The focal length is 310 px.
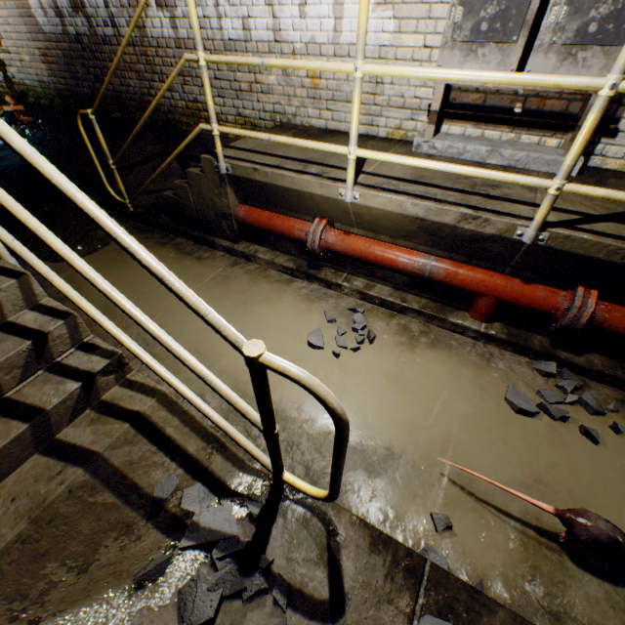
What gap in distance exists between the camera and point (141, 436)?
154cm

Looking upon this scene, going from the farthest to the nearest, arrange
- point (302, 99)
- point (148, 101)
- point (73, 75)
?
point (73, 75) > point (148, 101) > point (302, 99)

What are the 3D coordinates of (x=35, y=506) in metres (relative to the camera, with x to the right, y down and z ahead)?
(-1.13, 0.79, 1.28)

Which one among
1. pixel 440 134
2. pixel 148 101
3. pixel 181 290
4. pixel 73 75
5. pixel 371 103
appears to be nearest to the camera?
pixel 181 290

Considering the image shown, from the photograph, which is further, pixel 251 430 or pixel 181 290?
pixel 251 430

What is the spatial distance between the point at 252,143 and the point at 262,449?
9.51 ft

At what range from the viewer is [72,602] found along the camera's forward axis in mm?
1214

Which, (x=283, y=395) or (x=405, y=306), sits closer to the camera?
(x=283, y=395)

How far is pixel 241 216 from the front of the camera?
314 centimetres

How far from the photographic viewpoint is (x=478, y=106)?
2.80m

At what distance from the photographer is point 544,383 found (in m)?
2.27

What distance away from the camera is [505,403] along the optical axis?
7.07 feet

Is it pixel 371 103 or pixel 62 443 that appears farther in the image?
pixel 371 103

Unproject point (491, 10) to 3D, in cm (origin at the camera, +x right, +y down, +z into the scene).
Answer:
(126, -212, 220)

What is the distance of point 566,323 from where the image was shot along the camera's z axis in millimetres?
2109

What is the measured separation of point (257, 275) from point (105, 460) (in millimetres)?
2100

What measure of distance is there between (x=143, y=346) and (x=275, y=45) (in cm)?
334

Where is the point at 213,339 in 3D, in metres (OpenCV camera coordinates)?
(-0.82, 0.22, 2.59)

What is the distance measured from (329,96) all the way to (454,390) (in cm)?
320

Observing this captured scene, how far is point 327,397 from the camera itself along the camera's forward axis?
0.88 m

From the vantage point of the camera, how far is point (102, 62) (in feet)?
15.0

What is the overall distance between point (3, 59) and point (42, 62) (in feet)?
3.87

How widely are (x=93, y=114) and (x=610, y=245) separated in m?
4.58
